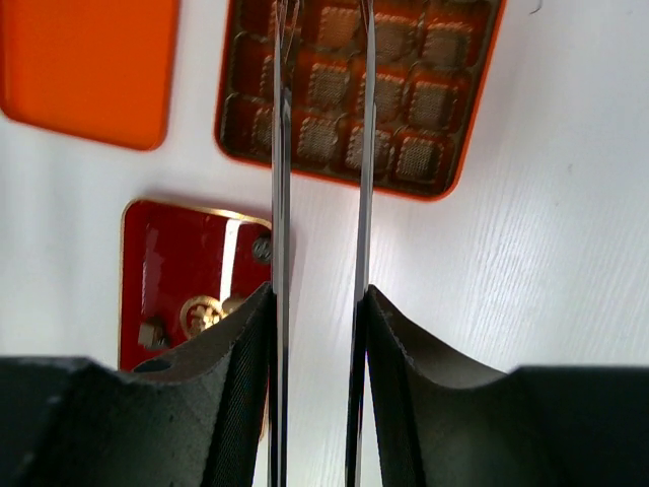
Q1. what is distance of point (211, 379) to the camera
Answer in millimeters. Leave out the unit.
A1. 64

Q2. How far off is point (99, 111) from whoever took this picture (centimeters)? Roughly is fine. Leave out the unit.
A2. 37

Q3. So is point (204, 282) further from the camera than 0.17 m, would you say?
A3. yes

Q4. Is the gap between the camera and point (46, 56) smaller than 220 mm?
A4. no

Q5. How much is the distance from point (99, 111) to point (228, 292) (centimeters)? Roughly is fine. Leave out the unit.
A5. 21

